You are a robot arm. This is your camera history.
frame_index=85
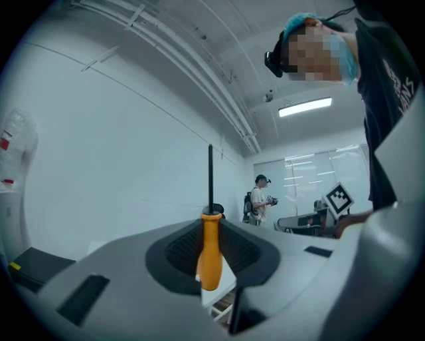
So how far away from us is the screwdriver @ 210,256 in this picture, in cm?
9.5 centimeters
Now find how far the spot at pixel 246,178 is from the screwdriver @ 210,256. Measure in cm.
301.4 centimeters
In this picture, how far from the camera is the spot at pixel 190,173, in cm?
131.4 centimeters
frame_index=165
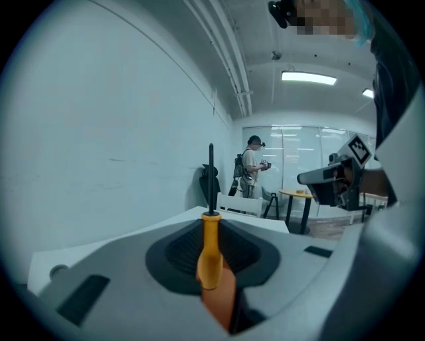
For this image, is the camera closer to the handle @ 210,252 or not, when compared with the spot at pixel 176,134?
Yes
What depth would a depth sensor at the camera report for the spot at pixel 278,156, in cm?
227.1 centimeters
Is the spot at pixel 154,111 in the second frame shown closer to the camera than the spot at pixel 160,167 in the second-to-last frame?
Yes
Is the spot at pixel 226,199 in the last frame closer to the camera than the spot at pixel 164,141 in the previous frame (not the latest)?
Yes
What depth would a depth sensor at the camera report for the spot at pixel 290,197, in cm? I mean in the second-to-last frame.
204.4 centimeters
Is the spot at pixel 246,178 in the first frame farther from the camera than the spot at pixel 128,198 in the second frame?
Yes
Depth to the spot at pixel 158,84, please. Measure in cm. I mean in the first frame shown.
104.8 centimeters
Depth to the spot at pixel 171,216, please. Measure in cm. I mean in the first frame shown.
100.2 centimeters
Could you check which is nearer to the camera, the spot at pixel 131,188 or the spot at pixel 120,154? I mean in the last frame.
The spot at pixel 120,154
